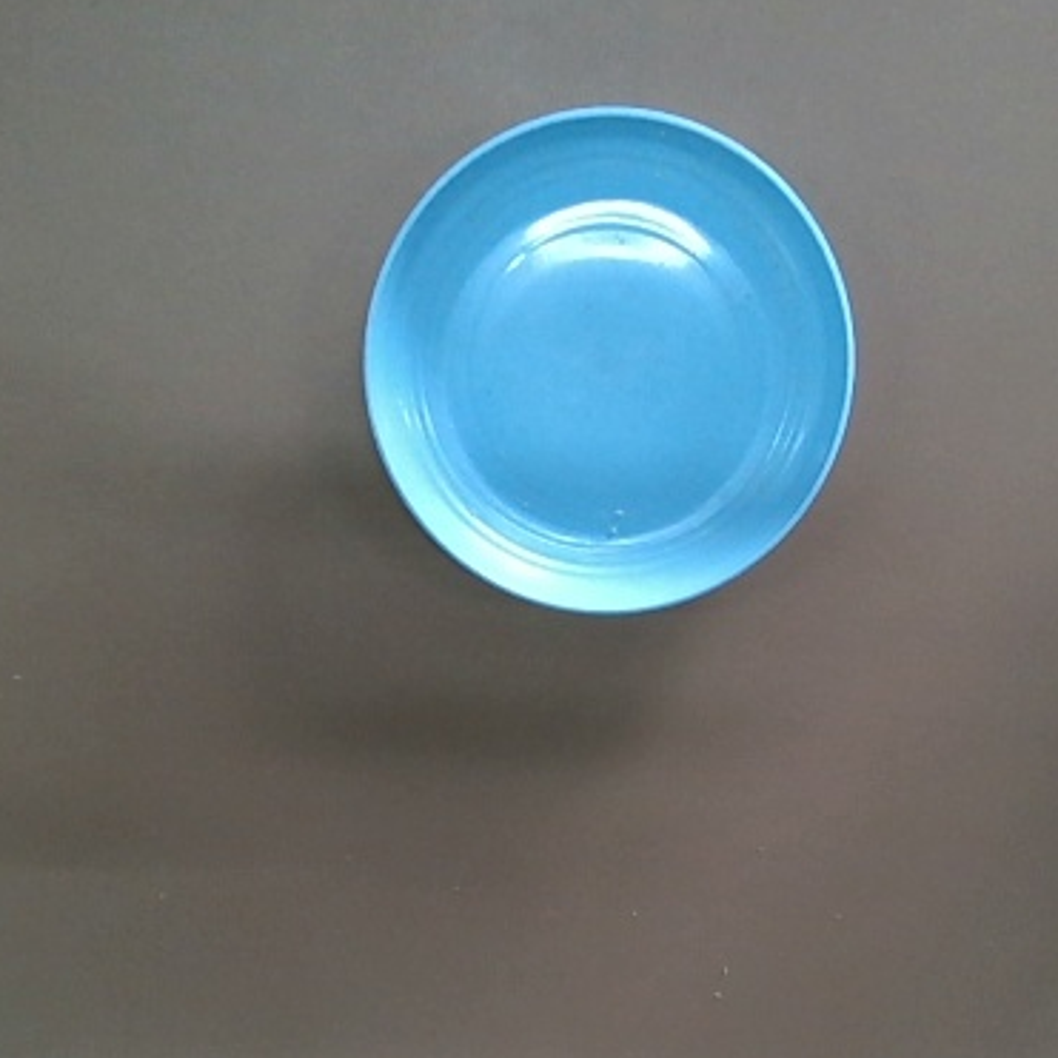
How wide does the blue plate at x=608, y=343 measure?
~19.7 cm

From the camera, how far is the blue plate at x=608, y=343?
~46.2 cm

